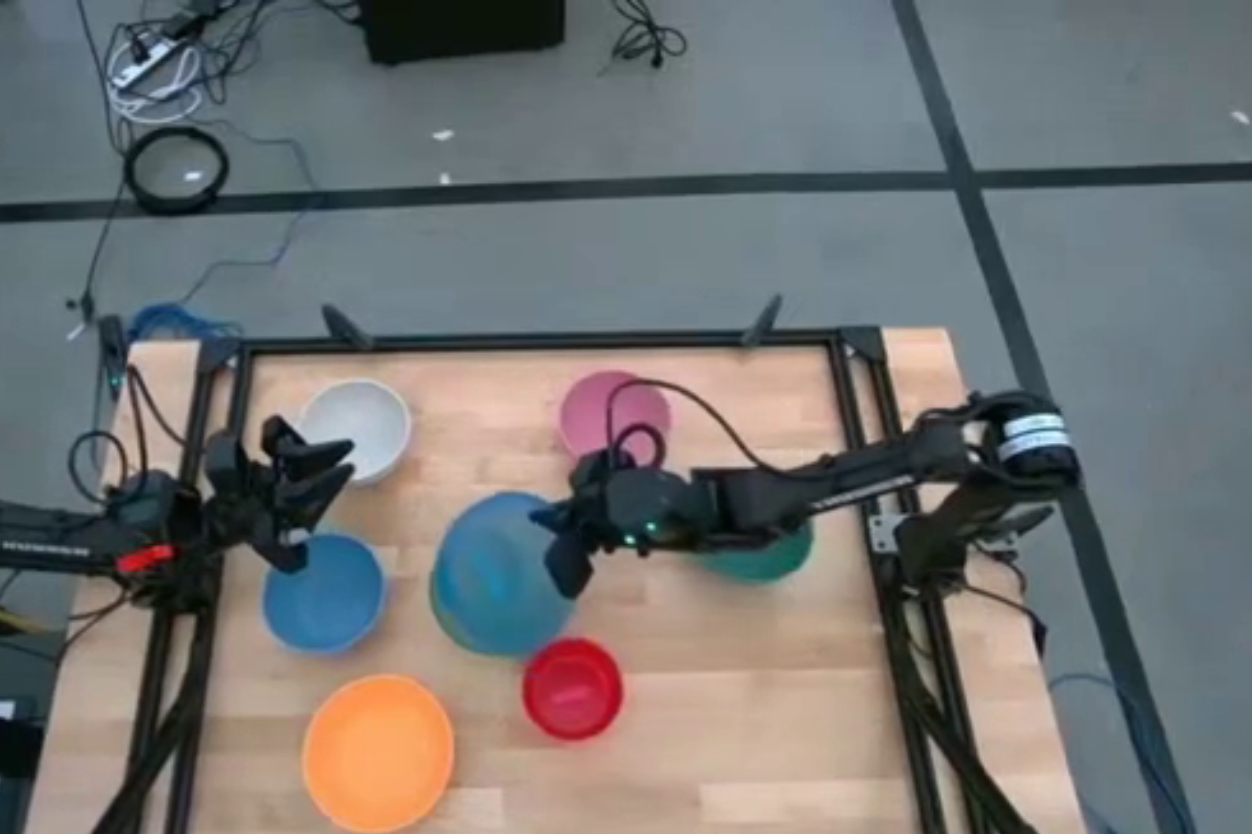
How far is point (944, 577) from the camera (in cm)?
90.8
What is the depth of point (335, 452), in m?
0.84
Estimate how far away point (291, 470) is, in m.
0.86
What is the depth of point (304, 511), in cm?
81.8
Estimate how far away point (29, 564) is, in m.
0.86
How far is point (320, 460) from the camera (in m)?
0.85
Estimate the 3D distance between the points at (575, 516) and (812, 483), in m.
0.26
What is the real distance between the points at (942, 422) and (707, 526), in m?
0.22
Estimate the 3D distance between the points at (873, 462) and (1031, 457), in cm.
12.3
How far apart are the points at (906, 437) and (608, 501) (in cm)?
28.5
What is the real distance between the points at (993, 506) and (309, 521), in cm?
66.5
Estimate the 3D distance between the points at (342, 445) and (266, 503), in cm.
9.6
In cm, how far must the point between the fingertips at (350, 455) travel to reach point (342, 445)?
1.9
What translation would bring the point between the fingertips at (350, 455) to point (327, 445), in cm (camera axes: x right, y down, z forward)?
-2.7, -1.1, 1.4
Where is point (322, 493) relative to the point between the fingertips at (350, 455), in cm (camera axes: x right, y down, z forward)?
-2.5, 3.8, -1.3
